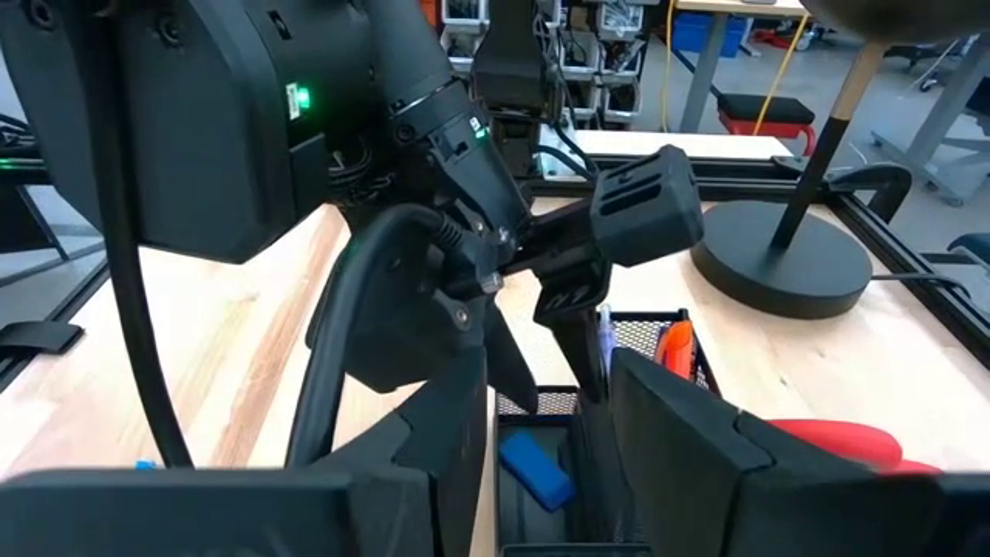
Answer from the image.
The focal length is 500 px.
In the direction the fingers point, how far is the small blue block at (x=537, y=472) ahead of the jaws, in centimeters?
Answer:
14.1 centimeters more.
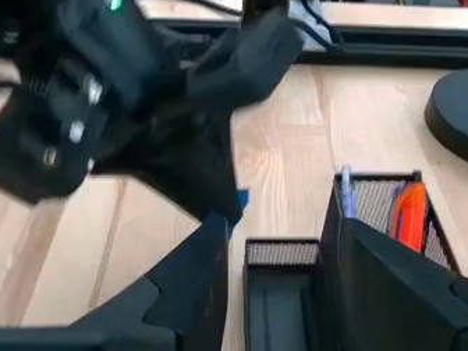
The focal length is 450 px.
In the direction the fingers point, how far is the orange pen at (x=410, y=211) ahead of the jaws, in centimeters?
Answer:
12.2 centimeters more.
